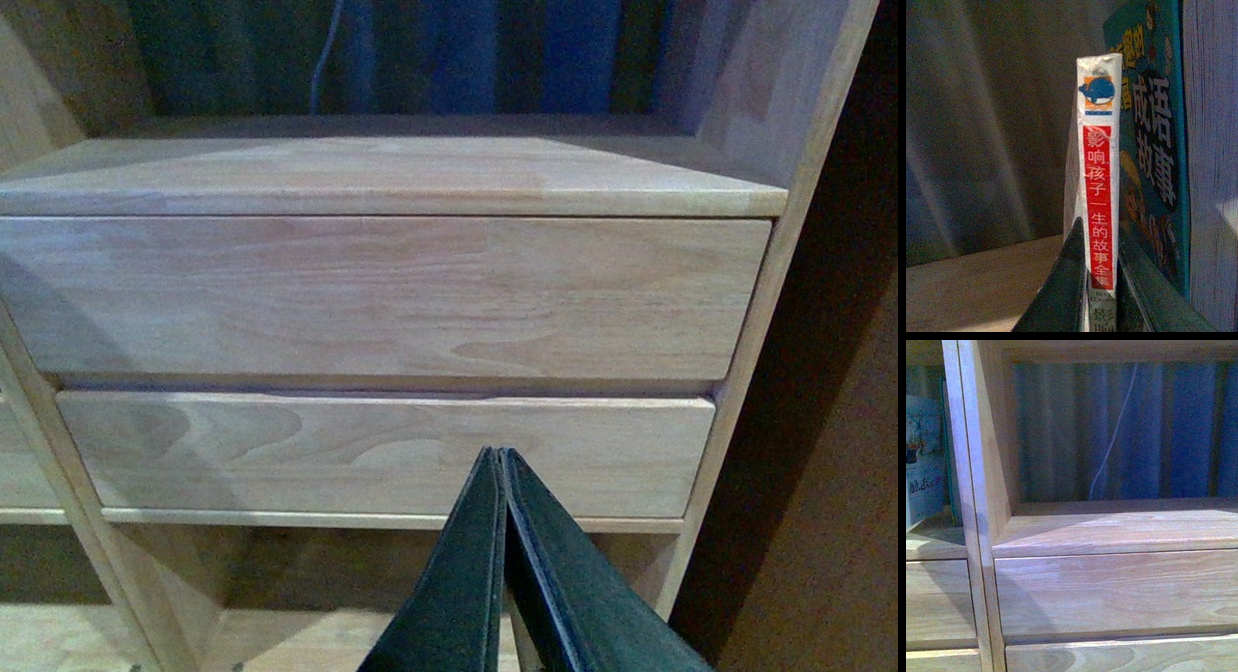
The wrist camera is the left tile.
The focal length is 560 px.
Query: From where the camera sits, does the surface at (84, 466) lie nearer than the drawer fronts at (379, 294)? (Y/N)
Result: N
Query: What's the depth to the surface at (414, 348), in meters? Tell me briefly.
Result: Looking through the camera, the surface at (414, 348) is about 0.425 m away.
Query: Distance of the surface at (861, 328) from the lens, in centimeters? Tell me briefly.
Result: The depth of the surface at (861, 328) is 48.9 cm.
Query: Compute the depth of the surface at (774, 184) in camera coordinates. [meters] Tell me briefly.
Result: Relative to the camera, the surface at (774, 184) sits at a depth of 0.371 m.
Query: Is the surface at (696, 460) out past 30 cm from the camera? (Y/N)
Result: Y
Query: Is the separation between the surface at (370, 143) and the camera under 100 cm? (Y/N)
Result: Y
